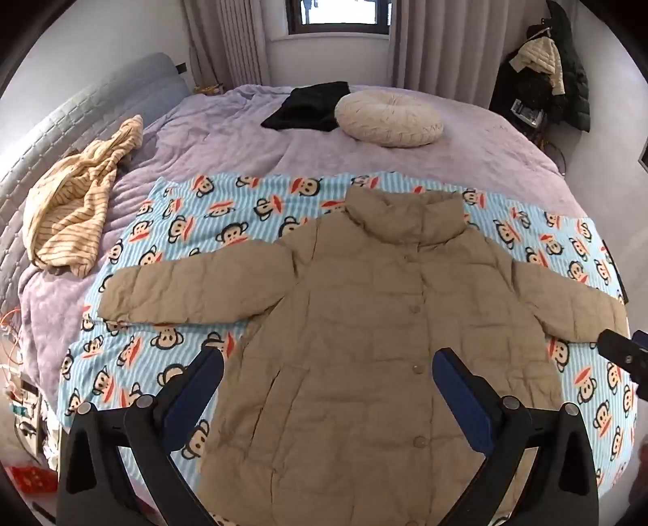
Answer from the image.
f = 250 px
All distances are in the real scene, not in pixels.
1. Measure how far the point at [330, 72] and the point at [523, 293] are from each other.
about 1.859 metres
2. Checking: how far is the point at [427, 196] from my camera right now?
about 0.411 metres
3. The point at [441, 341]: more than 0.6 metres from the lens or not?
no
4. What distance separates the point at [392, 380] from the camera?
about 0.283 metres
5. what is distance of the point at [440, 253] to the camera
about 0.385 metres
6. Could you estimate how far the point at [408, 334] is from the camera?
about 0.318 metres
